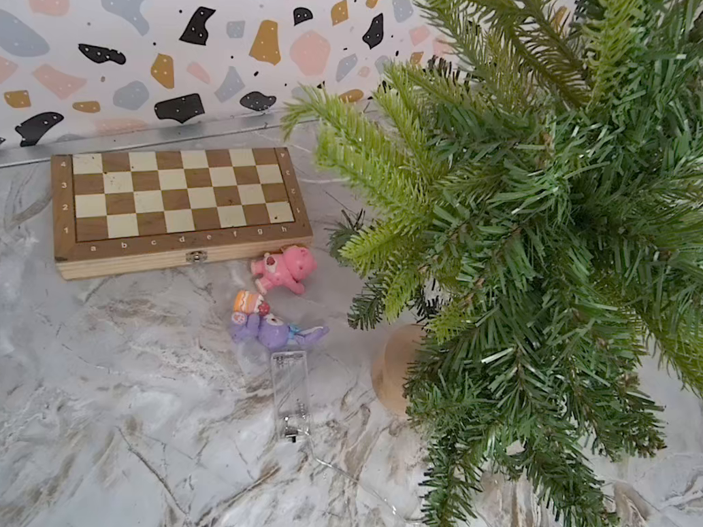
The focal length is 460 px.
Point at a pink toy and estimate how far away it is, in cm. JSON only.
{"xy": [283, 268], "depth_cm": 47.0}
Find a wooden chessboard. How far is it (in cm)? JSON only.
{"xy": [147, 208], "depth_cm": 45.1}
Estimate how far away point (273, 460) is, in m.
0.406
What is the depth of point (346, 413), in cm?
44.2
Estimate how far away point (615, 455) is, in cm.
24.2
